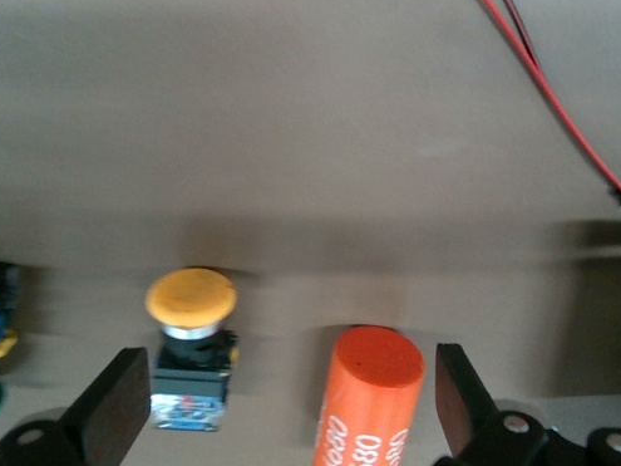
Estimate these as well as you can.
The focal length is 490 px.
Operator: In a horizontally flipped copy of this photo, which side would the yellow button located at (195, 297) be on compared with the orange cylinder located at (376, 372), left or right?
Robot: right
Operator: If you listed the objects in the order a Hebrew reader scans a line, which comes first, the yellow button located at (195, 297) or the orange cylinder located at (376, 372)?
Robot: the orange cylinder
